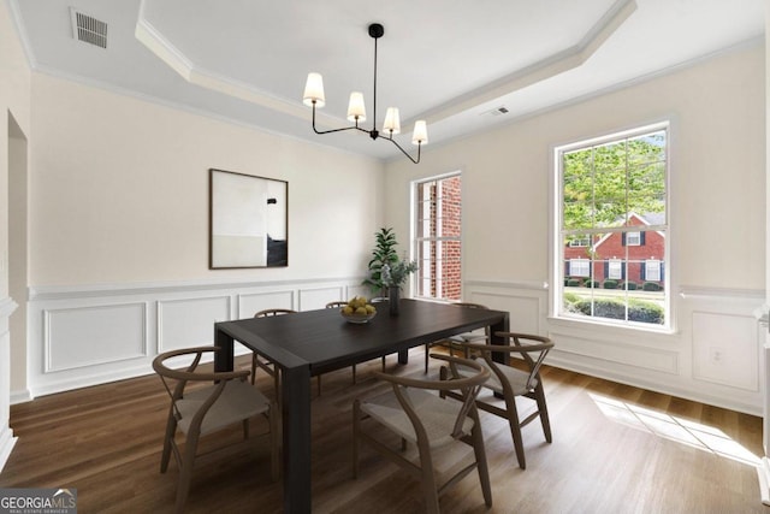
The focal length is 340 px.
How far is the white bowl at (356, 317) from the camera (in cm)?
238.7
